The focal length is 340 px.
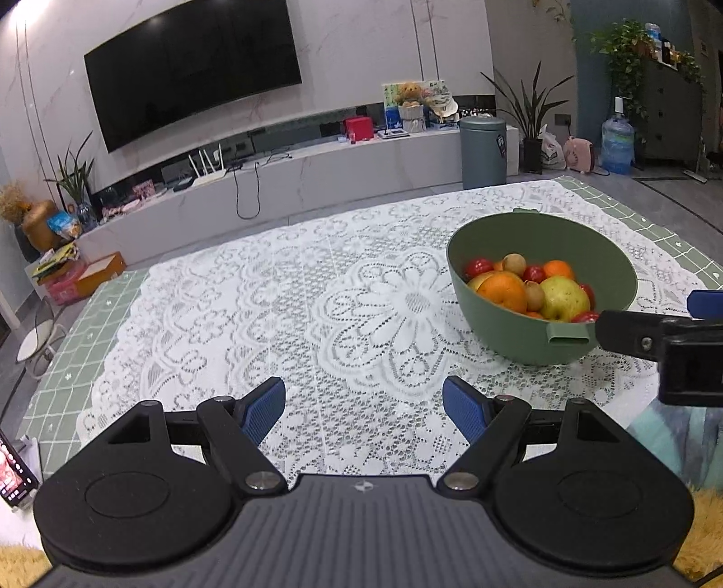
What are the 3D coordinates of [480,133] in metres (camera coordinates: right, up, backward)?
(0.588, 0.843, -1.465)

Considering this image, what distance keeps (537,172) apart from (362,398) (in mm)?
2156

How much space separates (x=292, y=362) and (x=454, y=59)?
2.10m

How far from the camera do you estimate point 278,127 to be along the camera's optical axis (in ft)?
5.79

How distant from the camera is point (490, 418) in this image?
0.10 metres

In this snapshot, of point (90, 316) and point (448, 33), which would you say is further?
point (448, 33)

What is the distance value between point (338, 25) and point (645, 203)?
6.788ft

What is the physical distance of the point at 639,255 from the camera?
1.293 ft

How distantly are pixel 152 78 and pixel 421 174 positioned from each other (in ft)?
5.44

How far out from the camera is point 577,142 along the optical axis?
5.764 feet

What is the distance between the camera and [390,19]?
1.42 m

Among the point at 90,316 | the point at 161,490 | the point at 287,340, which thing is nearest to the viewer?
the point at 161,490

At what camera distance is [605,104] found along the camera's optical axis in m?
1.81

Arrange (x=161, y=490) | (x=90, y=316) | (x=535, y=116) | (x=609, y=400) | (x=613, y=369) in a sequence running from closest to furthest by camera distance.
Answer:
(x=161, y=490) → (x=609, y=400) → (x=613, y=369) → (x=90, y=316) → (x=535, y=116)

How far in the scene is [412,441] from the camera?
0.26 meters

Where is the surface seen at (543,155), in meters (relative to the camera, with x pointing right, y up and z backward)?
(1.198, 0.967, -1.851)

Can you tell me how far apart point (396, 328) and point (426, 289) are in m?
0.08

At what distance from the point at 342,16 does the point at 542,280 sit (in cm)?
191.1

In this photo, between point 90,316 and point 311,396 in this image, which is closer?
point 311,396

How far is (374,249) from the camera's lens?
0.51 meters

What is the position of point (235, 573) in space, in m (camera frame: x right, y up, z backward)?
(-0.019, -0.041, -0.036)

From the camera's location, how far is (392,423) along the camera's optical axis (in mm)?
273
